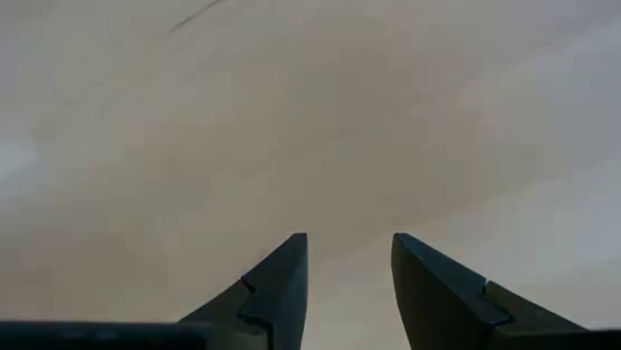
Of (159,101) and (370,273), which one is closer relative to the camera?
(159,101)

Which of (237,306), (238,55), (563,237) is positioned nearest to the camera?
(237,306)

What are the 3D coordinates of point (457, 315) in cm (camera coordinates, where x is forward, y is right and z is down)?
(6.3, 2.6, 2.5)

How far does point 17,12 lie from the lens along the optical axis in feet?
0.461

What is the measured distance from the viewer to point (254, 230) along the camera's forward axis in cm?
16.5

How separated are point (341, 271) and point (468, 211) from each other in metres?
0.064

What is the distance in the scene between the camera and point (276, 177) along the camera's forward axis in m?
0.158

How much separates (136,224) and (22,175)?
54mm

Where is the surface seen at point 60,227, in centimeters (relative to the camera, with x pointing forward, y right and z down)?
(16.5, -11.6, 2.4)

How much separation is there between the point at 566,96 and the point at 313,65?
10.5cm

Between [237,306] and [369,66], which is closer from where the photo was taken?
[237,306]

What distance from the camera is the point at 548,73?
0.480 ft

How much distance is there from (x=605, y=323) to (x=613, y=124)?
0.328 ft

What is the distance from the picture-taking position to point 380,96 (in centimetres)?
14.9

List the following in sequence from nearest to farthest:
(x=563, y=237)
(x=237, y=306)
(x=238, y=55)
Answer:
(x=237, y=306) → (x=238, y=55) → (x=563, y=237)

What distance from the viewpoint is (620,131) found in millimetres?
152

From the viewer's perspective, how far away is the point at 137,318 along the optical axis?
0.177 m

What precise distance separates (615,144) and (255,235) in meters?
0.161

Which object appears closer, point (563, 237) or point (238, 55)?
point (238, 55)

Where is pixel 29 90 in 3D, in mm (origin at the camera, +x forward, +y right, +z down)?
(148, -117, -35)

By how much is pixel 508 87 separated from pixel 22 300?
0.246m

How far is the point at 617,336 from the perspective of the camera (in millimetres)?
33

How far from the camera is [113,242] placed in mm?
167
